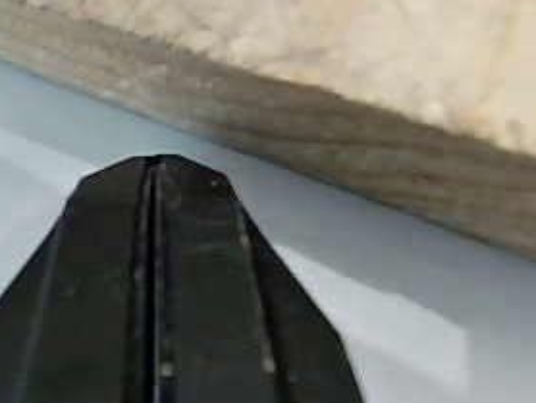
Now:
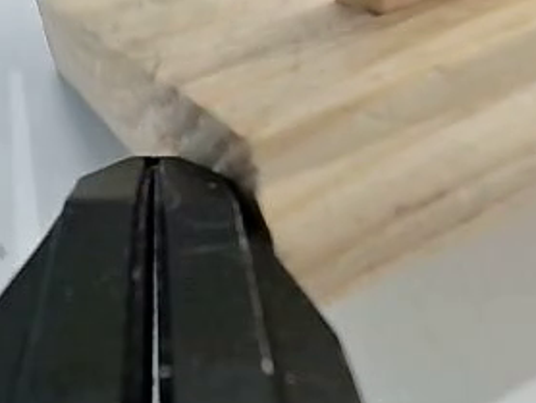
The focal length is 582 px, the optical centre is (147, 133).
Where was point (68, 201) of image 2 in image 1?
on the gripper
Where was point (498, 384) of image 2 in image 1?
out of view
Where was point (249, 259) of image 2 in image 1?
on the gripper
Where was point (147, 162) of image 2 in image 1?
on the gripper
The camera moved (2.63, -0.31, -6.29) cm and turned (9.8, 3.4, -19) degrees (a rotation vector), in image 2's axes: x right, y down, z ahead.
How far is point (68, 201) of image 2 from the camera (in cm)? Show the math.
Same point in image 1: it moves with the camera, so can't triangulate
Estimated depth ≈ 7.9 cm
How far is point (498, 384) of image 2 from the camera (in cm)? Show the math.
Same point in image 1: out of view, so can't triangulate
Estimated depth ≈ 12.2 cm
